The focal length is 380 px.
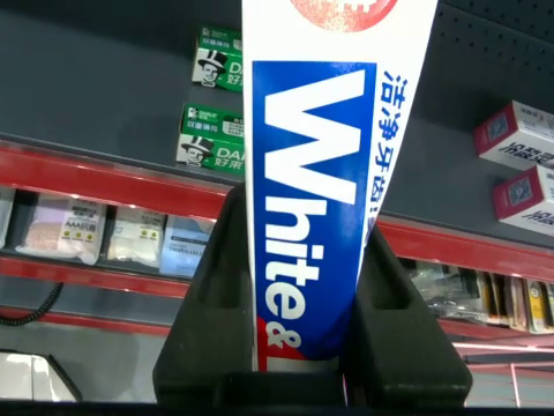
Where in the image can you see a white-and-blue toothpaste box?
[312, 150]

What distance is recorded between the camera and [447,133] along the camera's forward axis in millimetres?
487

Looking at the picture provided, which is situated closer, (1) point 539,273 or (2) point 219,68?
(2) point 219,68

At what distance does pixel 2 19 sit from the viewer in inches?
13.55

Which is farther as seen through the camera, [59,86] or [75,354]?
[75,354]

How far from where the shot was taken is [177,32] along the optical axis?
40.6 cm

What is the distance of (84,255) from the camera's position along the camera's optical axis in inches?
25.84

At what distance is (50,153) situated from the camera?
11.98 inches

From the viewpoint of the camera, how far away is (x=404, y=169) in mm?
437

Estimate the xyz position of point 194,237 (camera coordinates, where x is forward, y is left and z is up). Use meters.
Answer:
(0.703, 0.156, -0.055)

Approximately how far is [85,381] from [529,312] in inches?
44.73

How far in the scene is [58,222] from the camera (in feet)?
2.153

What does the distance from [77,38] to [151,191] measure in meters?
0.175

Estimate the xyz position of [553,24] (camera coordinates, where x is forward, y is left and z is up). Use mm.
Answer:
(543, -385, 256)

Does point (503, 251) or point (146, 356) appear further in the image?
point (146, 356)

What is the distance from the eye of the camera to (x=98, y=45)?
36.6 cm

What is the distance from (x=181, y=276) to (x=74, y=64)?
17.73 inches

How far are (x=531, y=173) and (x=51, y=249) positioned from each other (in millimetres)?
718
